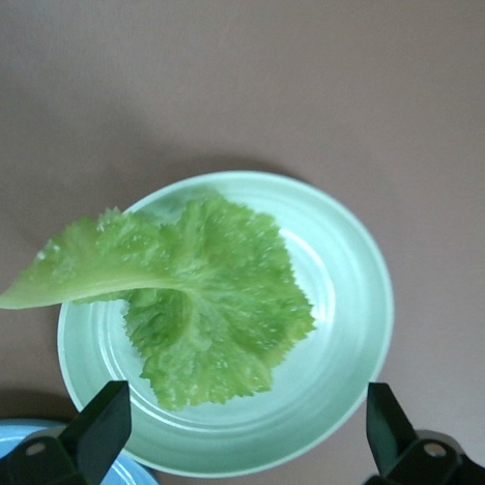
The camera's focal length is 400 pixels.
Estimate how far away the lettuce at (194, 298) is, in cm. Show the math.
True size ≈ 14.7 cm
Edge pixels: (70, 224), (286, 353)
Size in the image = √((286 − 70)² + (353 − 224)²) = 252 px
Distance from the camera = focal length × true size / size in the image = 400 × 14.7 / 252 = 23.3 cm
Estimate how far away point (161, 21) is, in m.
0.208
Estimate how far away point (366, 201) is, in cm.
26.5
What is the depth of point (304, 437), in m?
0.276
